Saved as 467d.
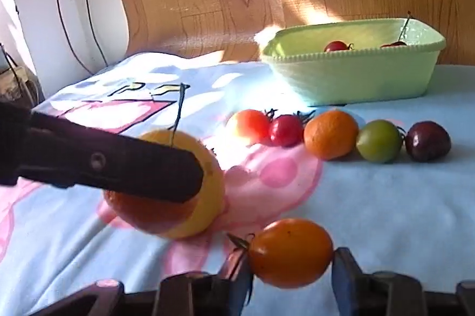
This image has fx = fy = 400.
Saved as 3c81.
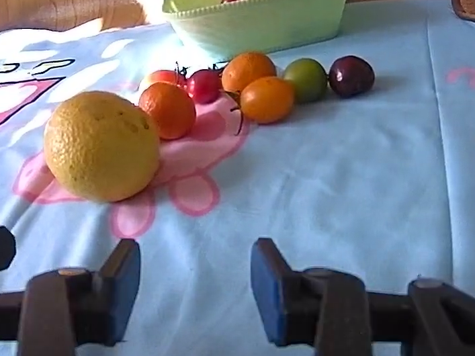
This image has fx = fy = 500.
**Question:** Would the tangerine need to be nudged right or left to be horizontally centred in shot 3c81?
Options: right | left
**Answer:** right

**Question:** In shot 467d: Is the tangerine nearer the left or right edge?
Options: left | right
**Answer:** right

